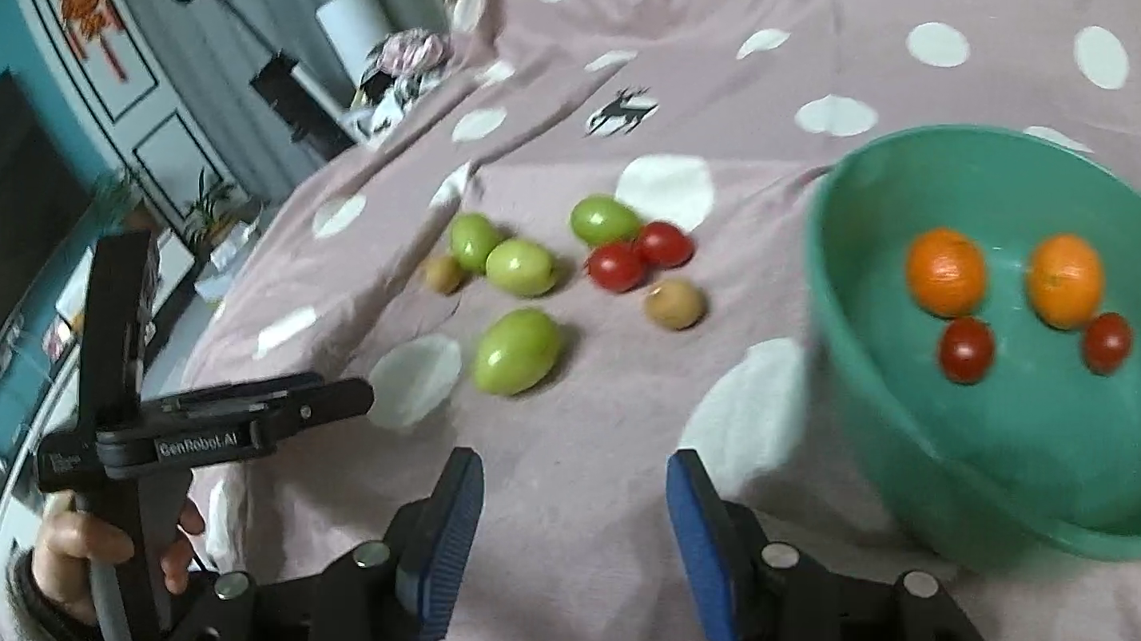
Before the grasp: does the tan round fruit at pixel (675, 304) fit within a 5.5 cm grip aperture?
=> yes
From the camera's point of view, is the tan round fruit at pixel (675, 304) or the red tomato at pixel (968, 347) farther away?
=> the tan round fruit
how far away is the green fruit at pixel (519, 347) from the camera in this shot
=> 23 cm
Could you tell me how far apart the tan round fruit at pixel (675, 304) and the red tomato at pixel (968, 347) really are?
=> 14 cm
